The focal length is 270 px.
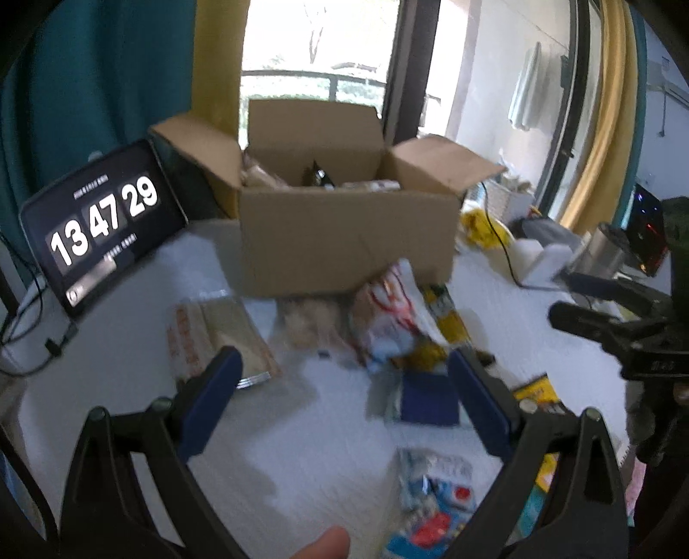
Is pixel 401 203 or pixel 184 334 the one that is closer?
pixel 184 334

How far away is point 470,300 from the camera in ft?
1.136

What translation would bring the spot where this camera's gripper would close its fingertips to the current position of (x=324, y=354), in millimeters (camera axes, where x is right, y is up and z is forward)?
(-15, -34, 100)

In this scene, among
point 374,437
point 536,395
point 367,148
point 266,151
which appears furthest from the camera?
point 367,148

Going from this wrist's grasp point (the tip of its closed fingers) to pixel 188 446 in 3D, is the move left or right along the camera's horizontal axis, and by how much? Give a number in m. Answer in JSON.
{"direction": "left", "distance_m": 0.047}

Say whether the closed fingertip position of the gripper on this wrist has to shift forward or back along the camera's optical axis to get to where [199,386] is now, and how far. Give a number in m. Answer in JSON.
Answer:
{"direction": "back", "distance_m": 0.054}

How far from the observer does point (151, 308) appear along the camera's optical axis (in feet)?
0.826

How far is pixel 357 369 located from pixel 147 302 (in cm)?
25.9

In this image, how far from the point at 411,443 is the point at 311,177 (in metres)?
0.436

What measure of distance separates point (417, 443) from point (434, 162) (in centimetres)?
39.3

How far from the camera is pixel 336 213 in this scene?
252 mm

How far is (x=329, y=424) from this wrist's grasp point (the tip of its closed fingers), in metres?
0.111

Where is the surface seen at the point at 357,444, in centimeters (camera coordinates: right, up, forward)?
(1.3, -13.6, 18.6)

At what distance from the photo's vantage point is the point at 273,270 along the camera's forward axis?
25.2 cm

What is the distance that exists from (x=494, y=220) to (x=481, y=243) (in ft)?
0.264

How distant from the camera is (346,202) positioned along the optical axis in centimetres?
25.2

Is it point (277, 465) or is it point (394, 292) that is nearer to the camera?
point (277, 465)

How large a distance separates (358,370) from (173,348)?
0.178 metres

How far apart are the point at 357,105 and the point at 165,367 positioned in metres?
0.547

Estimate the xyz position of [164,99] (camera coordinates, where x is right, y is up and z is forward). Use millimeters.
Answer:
(-259, 262, 250)

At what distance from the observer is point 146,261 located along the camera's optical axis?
0.309 metres

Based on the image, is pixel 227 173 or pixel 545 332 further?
pixel 545 332

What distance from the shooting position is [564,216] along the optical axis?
738 millimetres

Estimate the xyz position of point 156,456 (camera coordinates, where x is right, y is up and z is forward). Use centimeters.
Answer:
(-4.8, -4.6, 4.3)

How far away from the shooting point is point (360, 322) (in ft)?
0.774

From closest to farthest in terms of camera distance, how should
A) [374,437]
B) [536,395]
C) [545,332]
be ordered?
[374,437] < [536,395] < [545,332]

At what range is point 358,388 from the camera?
0.752ft
